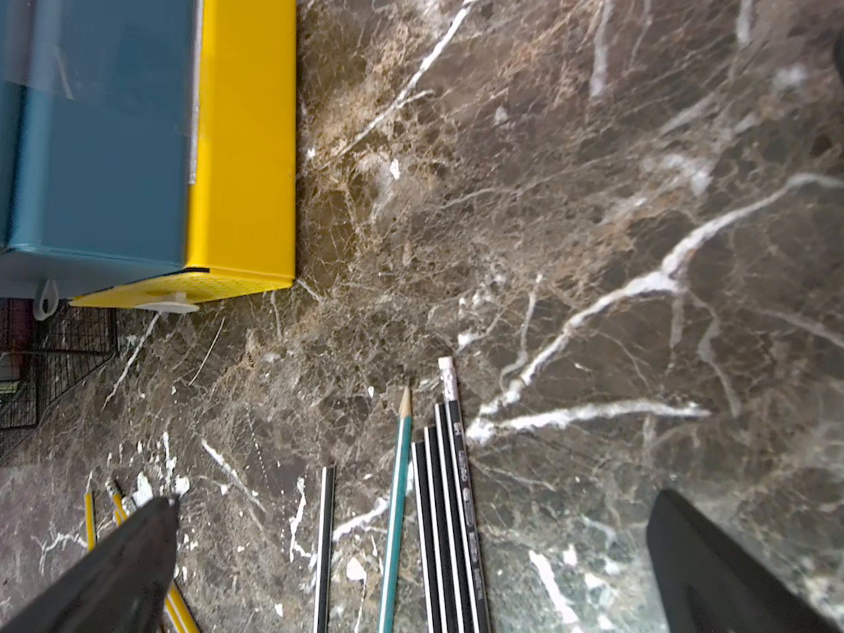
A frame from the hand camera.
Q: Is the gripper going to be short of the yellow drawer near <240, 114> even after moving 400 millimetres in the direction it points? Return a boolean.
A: False
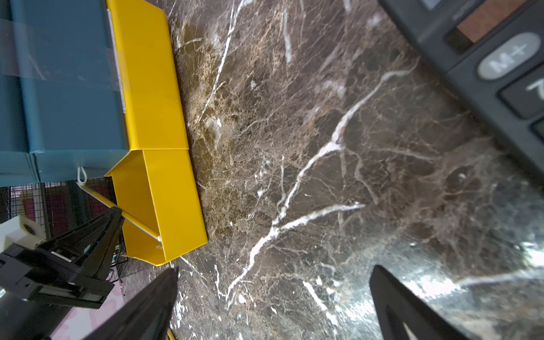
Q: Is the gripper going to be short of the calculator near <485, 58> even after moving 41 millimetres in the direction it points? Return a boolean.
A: False
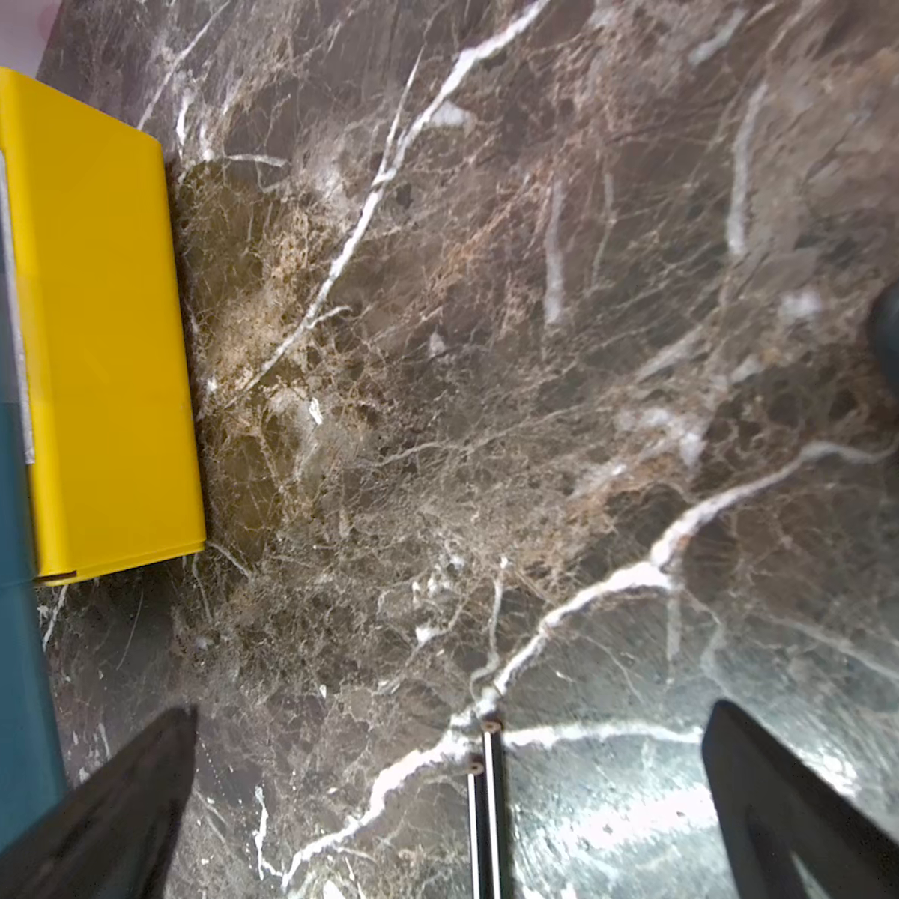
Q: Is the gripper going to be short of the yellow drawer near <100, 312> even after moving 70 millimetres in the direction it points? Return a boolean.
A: True
